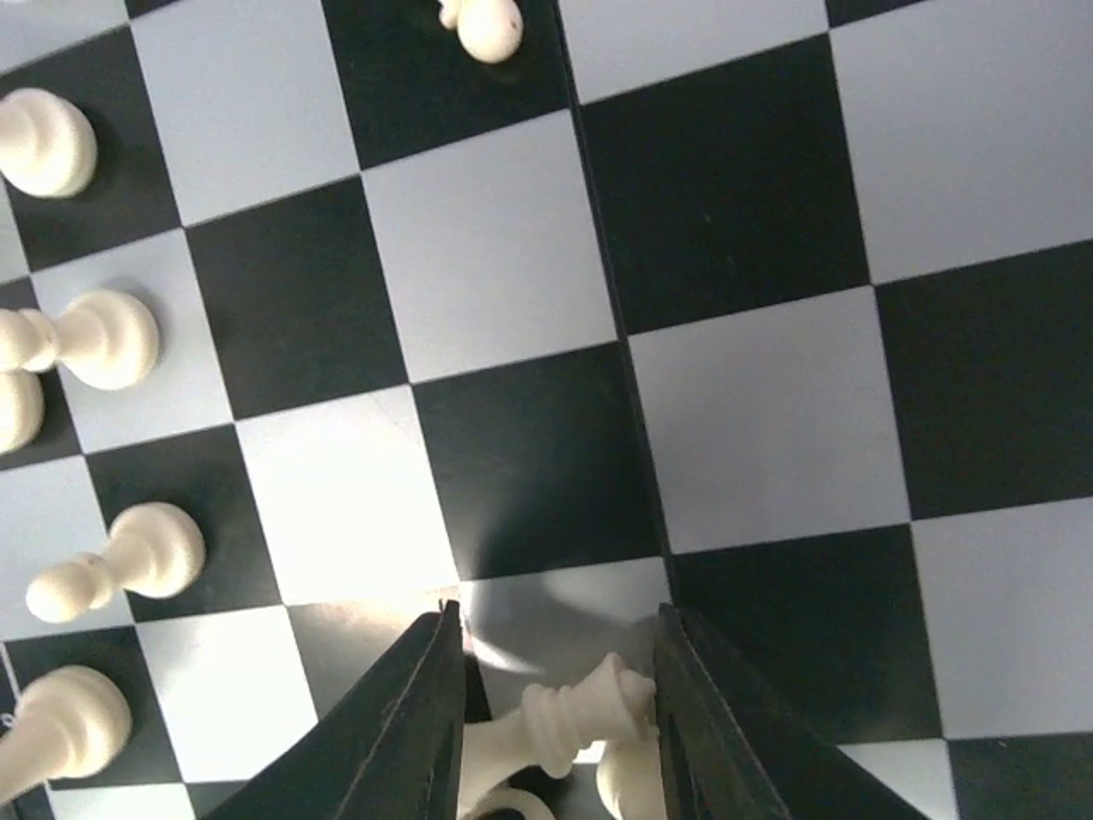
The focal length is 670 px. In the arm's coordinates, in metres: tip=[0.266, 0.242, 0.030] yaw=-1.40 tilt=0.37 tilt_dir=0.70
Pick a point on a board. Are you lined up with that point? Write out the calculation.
Board: pixel (385, 496)
Spot straight below the gripper: (565, 629)
Gap right in the picture ≈ -0.028 m
Gap up in the picture ≈ 0.019 m
Picture right, in the arm's axes = (cos(yaw), sin(yaw)) = (cos(-1.40), sin(-1.40)) = (0.170, -0.985)
Picture up, in the arm's axes = (-sin(yaw), cos(yaw)) = (0.985, 0.170)
Move = gap right × picture right + gap up × picture up = -0.028 × (0.170, -0.985) + 0.019 × (0.985, 0.170) = (0.014, 0.031) m
Goal = tip + move = (0.266, 0.242) + (0.014, 0.031) = (0.280, 0.273) m
Distance to move = √(0.014² + 0.031²) = 0.034 m
Lined up (within 0.02 m)? 0.034 ≥ 0.02, so no
